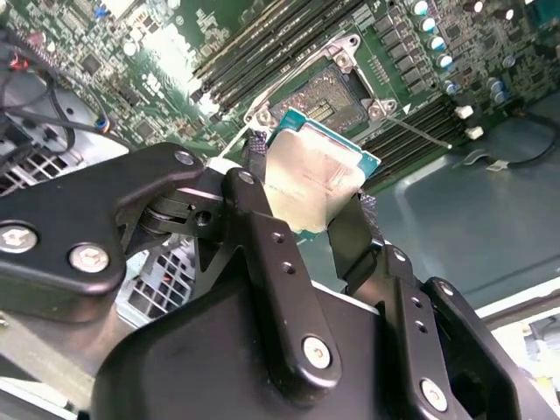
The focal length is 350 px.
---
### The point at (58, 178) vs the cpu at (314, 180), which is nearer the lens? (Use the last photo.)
When the point at (58, 178) and the cpu at (314, 180) are compared by distance to the camera, the closer is the point at (58, 178).

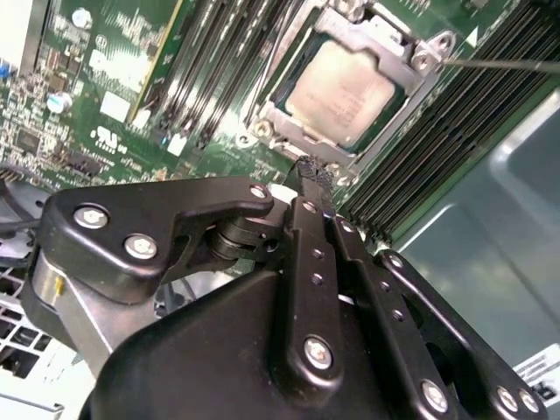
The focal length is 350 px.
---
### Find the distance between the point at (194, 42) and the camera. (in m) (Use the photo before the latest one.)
The camera is separated from the point at (194, 42) by 0.243 m.

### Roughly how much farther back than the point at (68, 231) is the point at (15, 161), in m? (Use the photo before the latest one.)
The depth of the point at (15, 161) minus the depth of the point at (68, 231) comes out to 0.160 m.

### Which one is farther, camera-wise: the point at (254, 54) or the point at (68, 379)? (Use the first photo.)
Of the point at (254, 54) and the point at (68, 379), the one farther from the camera is the point at (254, 54).

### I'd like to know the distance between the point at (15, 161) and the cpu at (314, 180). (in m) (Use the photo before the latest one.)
Taking depth into account, the point at (15, 161) and the cpu at (314, 180) are 0.203 m apart.

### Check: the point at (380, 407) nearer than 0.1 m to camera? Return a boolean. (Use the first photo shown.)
True

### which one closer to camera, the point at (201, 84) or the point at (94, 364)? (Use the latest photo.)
From the camera's viewpoint, the closer of the point at (201, 84) and the point at (94, 364) is the point at (94, 364).

